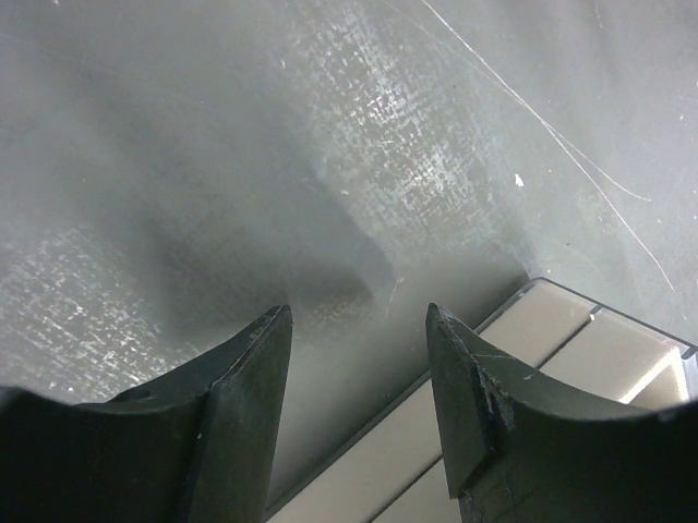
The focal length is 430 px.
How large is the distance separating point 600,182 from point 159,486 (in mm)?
209

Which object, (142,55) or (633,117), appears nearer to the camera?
(142,55)

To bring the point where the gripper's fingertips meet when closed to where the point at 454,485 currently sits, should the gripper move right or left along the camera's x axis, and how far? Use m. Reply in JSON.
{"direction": "right", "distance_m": 0.024}

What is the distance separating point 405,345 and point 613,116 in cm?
13.7

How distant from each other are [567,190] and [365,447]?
0.140 meters

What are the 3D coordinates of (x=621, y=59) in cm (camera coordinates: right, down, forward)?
(11.2, -8.6, 17.8)

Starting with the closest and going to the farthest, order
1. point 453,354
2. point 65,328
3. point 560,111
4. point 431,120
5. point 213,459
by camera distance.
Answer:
point 213,459 < point 453,354 < point 65,328 < point 431,120 < point 560,111

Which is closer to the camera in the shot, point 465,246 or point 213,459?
point 213,459

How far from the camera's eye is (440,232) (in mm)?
169

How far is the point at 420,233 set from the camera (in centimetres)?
16.6

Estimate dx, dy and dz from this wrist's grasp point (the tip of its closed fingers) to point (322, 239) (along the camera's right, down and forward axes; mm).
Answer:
(-12, -27, 1)

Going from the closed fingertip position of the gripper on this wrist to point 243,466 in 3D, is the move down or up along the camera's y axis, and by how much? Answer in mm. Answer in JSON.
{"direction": "down", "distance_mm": 25}

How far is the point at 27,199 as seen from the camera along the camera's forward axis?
11.3 centimetres

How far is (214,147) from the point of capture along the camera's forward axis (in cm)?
12.7

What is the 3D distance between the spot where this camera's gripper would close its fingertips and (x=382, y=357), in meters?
0.038

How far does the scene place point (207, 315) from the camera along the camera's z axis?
143mm

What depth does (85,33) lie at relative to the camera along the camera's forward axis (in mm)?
106

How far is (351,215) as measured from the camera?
0.152m

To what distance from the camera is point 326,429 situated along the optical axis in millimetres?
180

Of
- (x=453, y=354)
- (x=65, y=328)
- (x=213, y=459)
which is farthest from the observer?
(x=65, y=328)

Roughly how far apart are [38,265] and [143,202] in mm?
33

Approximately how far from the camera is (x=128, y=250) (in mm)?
126

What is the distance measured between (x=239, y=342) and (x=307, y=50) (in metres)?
0.088

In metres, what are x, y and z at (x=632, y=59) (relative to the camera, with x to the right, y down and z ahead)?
(0.119, -0.087, 0.180)

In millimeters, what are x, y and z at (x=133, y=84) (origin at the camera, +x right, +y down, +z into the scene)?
(-59, -48, 114)

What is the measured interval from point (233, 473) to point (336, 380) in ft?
0.296

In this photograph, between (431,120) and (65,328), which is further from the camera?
(431,120)
